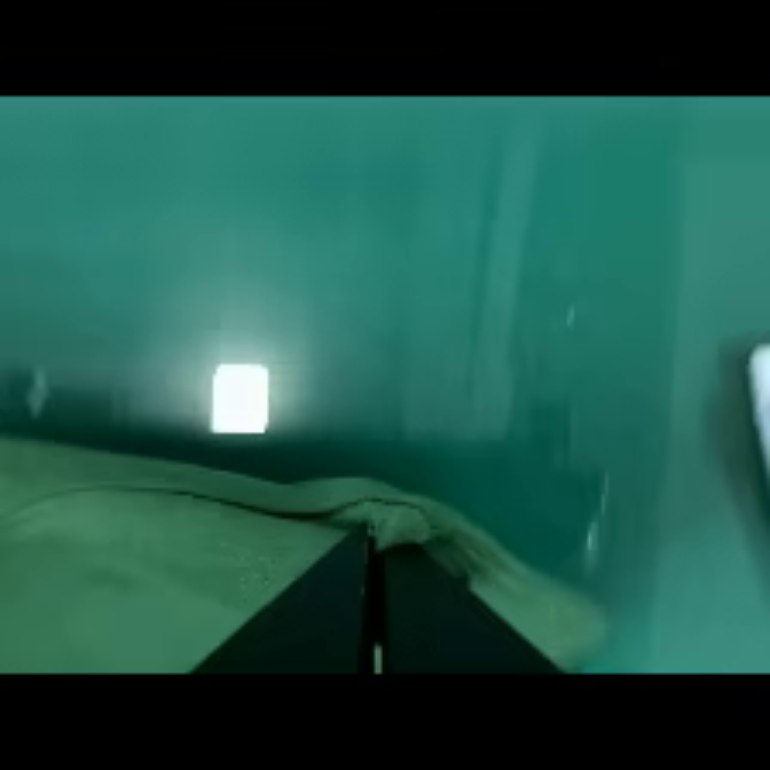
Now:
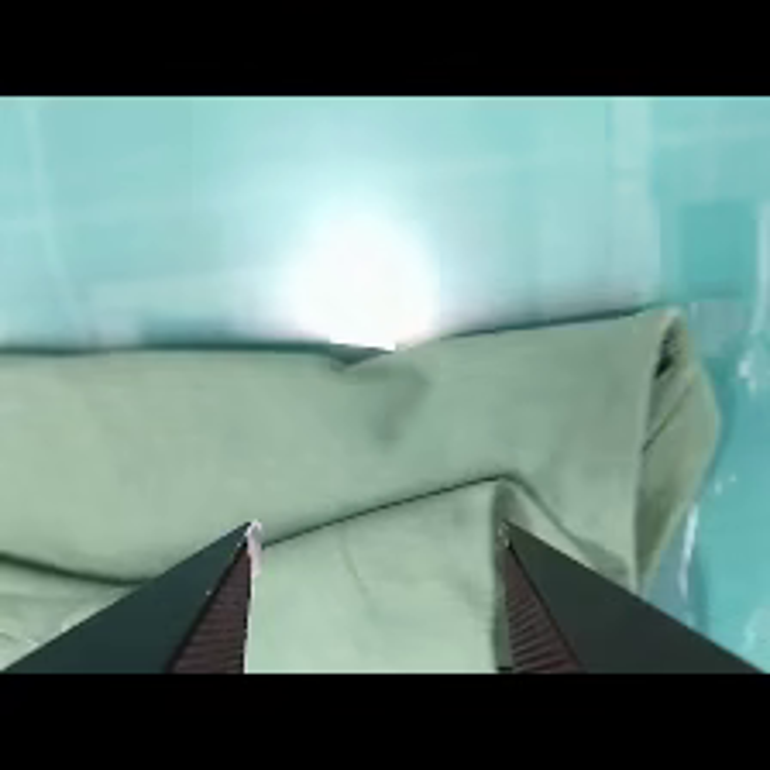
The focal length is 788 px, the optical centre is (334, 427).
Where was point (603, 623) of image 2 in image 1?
on the gripper
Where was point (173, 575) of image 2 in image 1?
on the gripper
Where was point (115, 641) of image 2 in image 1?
on the gripper
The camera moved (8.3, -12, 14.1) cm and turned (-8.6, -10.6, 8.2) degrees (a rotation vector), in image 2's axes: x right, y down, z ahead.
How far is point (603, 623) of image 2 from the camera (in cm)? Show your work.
Same point in image 1: it moves with the camera, so can't triangulate
Depth by eye: about 11.5 cm
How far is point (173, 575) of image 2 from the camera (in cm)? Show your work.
Same point in image 1: it moves with the camera, so can't triangulate
Depth by eye: about 13.8 cm
